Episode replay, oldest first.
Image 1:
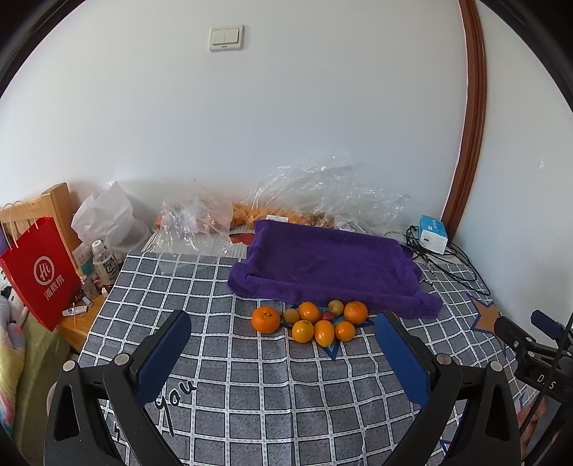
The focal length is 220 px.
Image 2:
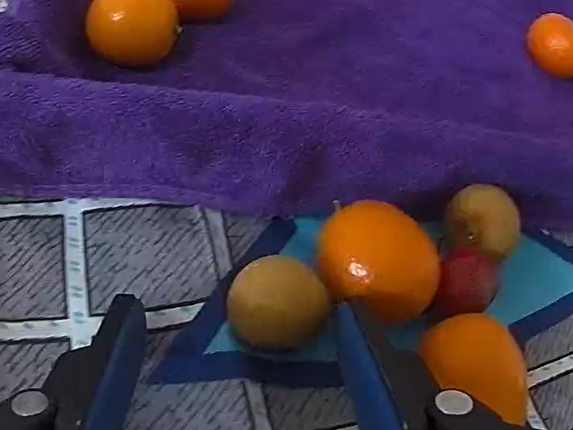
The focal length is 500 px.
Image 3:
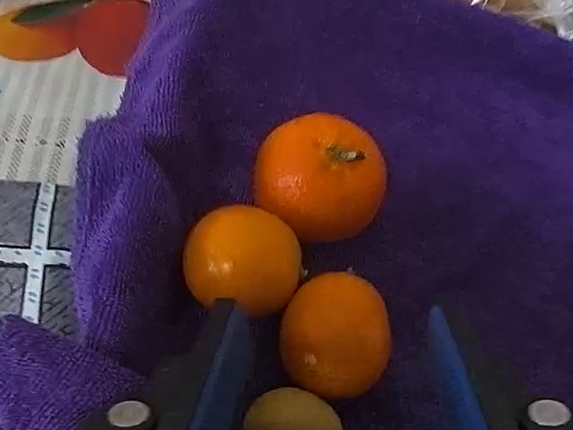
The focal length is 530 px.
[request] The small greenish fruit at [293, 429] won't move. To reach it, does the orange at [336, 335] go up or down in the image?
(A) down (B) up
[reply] (A) down
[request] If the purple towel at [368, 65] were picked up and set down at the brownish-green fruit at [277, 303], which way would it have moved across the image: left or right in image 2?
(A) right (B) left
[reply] (B) left
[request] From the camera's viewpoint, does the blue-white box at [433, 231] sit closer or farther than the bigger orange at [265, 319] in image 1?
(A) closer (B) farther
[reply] (B) farther
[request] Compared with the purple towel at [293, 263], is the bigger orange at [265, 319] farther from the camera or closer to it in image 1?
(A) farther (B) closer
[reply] (B) closer
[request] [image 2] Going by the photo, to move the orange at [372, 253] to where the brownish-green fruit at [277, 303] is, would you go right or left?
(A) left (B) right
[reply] (A) left
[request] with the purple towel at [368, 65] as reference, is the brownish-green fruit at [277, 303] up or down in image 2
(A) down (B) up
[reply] (A) down
